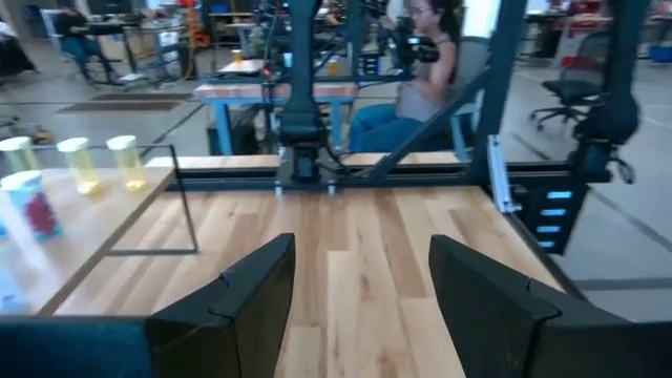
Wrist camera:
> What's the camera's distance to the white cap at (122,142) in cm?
38.1
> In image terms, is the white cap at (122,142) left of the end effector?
yes
